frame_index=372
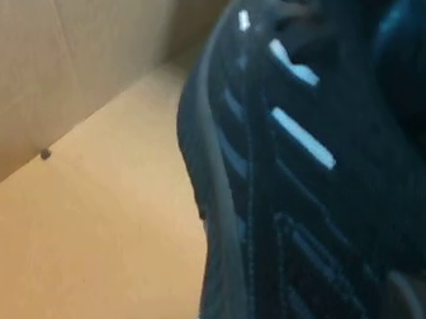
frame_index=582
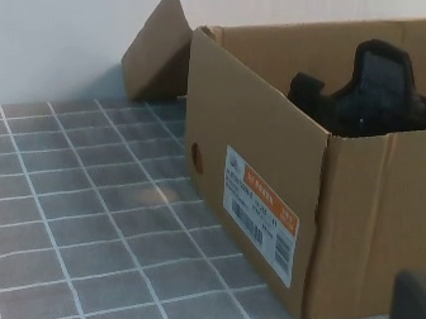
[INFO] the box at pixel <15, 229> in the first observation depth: 40.7 cm
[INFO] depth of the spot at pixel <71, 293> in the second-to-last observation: 37.9 cm
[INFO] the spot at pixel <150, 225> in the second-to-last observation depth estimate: 40.4 cm
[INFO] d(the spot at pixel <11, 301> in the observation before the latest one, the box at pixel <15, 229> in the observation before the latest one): 4.5 cm
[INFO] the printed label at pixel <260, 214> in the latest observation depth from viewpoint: 50.1 cm
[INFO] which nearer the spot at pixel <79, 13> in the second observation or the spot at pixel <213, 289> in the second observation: the spot at pixel <213, 289> in the second observation
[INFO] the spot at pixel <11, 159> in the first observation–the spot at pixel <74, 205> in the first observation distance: 4.6 cm
